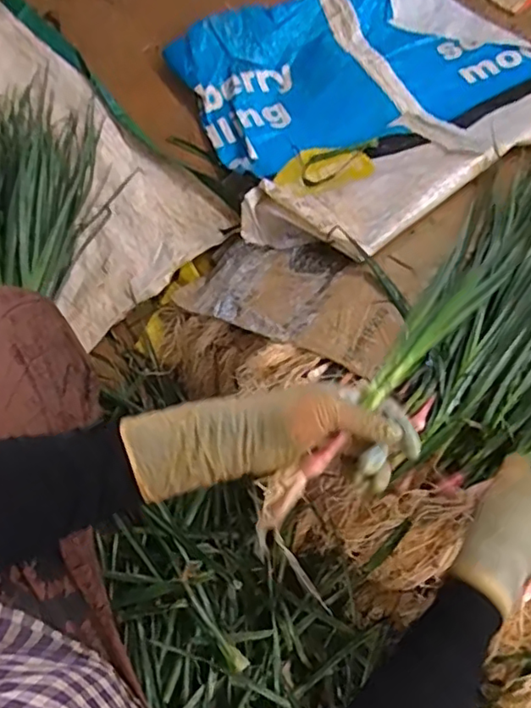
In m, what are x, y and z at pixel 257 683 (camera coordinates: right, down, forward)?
(-0.009, 0.386, 0.650)

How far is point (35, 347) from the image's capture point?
547mm

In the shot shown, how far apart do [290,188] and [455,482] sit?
18.73 inches

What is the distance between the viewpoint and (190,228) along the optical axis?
903 mm

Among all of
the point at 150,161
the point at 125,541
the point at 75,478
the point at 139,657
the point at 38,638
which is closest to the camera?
the point at 75,478

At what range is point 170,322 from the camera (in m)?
0.842

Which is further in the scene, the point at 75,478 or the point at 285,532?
the point at 285,532

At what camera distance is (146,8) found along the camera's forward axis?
108.2 centimetres

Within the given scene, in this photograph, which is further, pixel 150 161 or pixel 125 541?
pixel 150 161

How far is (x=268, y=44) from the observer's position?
3.269 ft

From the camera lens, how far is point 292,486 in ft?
1.388

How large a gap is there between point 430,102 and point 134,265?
0.536 m

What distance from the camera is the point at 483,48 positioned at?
97.9 cm

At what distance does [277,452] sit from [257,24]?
2.701 feet

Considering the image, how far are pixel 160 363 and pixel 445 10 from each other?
29.87 inches

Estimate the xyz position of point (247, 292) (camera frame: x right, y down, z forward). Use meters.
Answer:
(-0.022, -0.077, 0.761)

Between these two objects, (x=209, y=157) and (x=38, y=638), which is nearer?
(x=38, y=638)

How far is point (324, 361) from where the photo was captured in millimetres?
638

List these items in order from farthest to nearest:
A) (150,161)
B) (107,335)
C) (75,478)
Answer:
1. (150,161)
2. (107,335)
3. (75,478)

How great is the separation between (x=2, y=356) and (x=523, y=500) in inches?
18.25

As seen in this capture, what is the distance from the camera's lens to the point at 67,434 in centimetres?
40.7

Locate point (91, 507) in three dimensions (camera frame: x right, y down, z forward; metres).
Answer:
(-0.123, 0.110, 0.408)

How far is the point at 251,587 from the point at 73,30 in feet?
3.190
